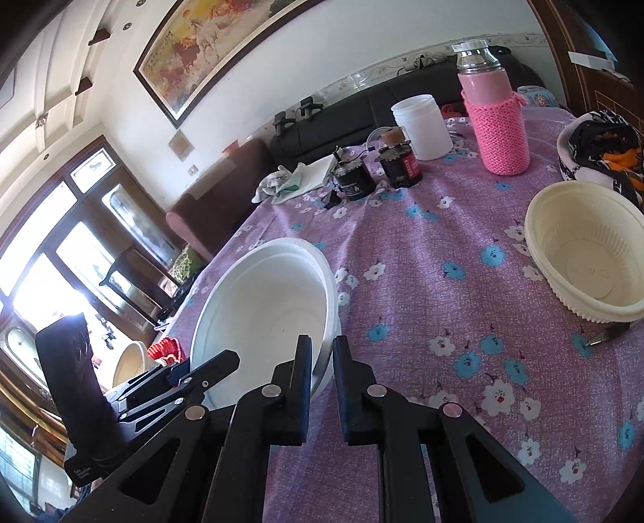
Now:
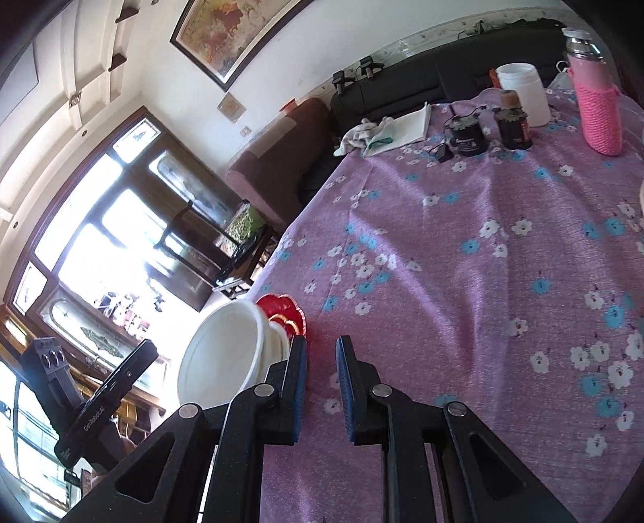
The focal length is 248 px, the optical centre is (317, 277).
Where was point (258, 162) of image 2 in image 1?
[196, 204]
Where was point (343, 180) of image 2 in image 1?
[249, 229]
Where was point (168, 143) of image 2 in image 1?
[122, 176]
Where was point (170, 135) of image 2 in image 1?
[124, 168]
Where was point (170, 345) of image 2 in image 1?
hidden
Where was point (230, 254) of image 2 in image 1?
[171, 294]
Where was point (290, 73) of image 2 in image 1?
[236, 113]
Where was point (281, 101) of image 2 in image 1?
[225, 142]
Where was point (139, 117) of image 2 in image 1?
[98, 146]
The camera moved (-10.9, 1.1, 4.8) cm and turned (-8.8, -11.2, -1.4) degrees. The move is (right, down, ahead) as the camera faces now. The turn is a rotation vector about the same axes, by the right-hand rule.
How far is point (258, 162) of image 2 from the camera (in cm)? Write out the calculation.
In image 1: (196, 204)
Lens distortion: too large to triangulate
Estimated depth ≈ 131.1 cm
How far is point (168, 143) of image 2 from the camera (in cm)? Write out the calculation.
In image 1: (122, 176)
Lens distortion: too large to triangulate
Estimated depth ≈ 255.6 cm
